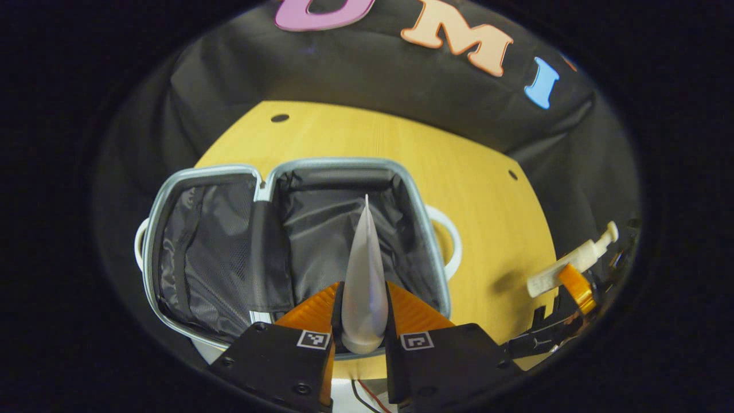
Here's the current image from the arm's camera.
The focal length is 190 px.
What's the depth of the spot at pixel (x=418, y=219) in this frame?
The spot at pixel (x=418, y=219) has a depth from the camera of 9.4 in.
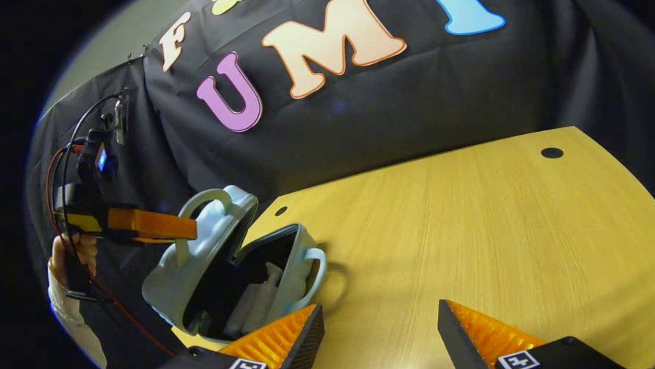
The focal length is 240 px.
What's the depth of the spot at pixel (x=380, y=104) in this frame?
The spot at pixel (x=380, y=104) has a depth from the camera of 26.2 in.
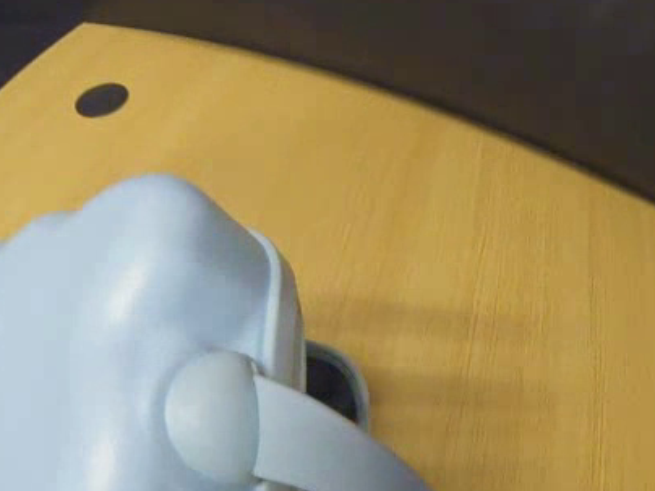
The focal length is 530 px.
What's the depth of the spot at pixel (x=36, y=405) in this frame?
The spot at pixel (x=36, y=405) has a depth from the camera of 4.4 in.
